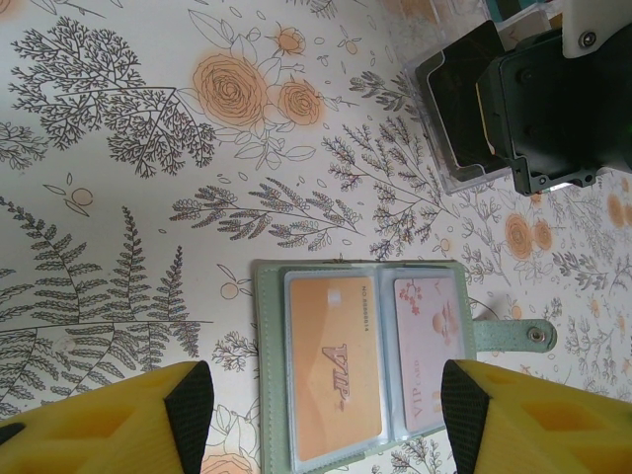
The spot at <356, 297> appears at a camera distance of 213 millimetres.
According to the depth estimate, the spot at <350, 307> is 209 millimetres from the camera.
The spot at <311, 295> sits 197 millimetres from the camera.
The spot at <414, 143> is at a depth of 272 millimetres.
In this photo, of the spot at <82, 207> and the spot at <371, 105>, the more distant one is the spot at <371, 105>.
